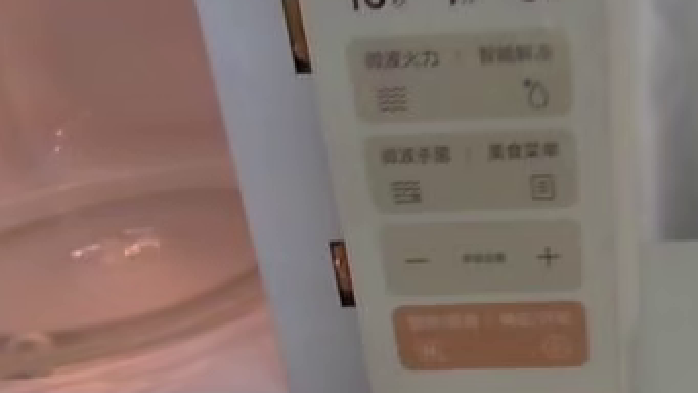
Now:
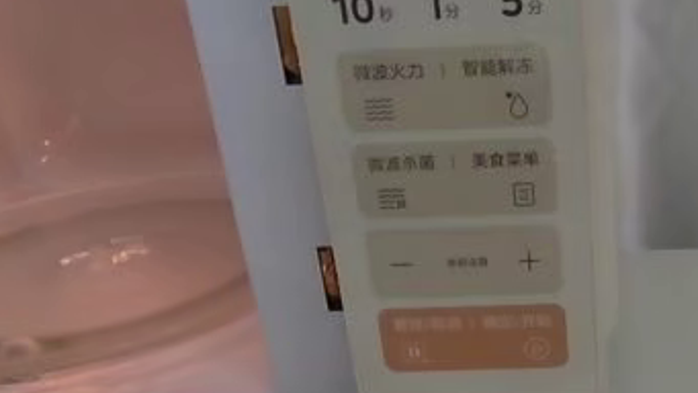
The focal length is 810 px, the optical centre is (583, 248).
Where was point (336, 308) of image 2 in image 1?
[349, 303]
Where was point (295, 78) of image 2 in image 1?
[305, 67]
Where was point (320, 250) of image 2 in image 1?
[332, 244]
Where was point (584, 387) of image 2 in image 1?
[604, 386]
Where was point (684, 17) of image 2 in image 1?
out of view
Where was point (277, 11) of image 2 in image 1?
out of view
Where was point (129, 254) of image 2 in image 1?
[142, 246]
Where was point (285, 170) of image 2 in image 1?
[295, 163]
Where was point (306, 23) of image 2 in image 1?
[315, 9]
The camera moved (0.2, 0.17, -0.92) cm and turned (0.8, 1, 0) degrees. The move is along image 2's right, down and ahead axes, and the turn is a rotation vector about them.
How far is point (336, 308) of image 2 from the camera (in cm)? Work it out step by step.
Same point in image 1: (349, 303)
Lens distortion: small
Without the rotation = (349, 303) rotated by (-0.8, -1, 0) degrees = (333, 315)
Shift in y = 315 - 308 = 7 px, too small to triangulate
Estimated depth ≈ 25.5 cm
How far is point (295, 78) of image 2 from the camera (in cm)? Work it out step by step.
Same point in image 1: (305, 67)
Lens distortion: small
Without the rotation = (305, 67) rotated by (-0.8, -1, 0) degrees = (290, 78)
Shift in x = 290 - 295 = -5 px, too small to triangulate
Estimated depth ≈ 22.4 cm
